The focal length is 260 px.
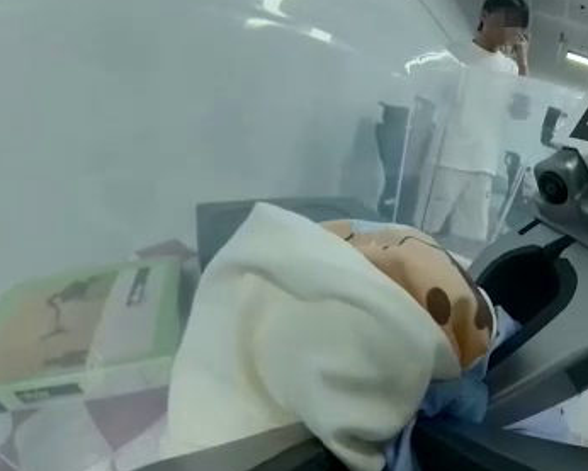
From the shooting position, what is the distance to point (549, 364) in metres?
0.054

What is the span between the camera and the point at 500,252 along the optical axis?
0.125 metres

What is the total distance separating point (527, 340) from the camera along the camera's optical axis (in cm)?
6.9

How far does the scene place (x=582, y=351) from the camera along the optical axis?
0.046 m

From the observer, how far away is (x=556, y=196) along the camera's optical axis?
0.296 ft

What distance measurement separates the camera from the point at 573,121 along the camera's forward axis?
9.2cm

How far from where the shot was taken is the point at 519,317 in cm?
11.4

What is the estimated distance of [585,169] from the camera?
0.075m

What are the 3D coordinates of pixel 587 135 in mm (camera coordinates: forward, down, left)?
(77, -64, -142)

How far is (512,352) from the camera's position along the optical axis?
72mm
